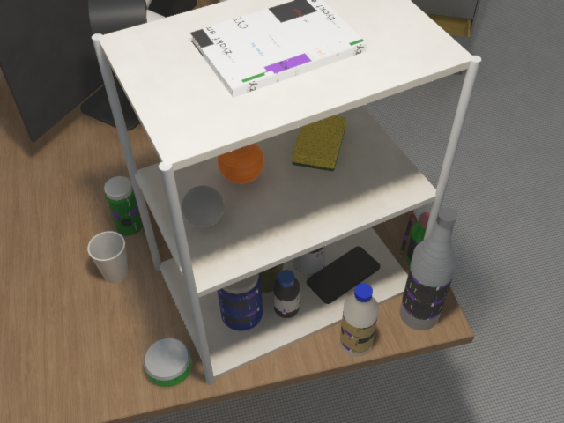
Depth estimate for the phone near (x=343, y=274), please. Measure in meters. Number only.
1.308
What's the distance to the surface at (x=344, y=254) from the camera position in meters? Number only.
1.350
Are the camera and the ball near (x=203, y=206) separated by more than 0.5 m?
Yep.
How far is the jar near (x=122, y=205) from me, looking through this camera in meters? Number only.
1.322
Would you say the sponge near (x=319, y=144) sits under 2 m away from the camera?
Yep.
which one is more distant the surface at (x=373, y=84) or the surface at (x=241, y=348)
surface at (x=241, y=348)
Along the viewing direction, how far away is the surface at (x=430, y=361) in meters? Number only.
1.995
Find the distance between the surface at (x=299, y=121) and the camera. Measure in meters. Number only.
0.807
